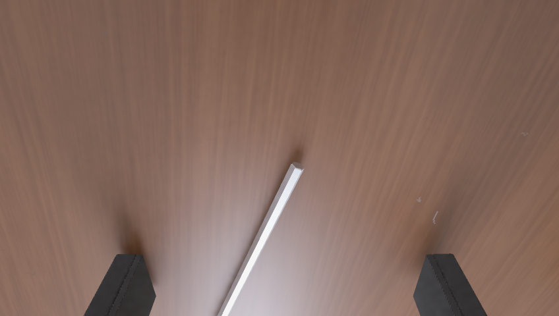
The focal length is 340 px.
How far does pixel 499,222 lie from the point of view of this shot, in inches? It's 4.0 inches away.
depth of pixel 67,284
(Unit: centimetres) Close to 11.2 centimetres.
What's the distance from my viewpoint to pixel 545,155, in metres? Estimated at 0.090 metres.
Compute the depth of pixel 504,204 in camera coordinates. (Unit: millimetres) It's 98 millimetres away.
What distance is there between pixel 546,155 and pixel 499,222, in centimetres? I'd say 2.4 centimetres.
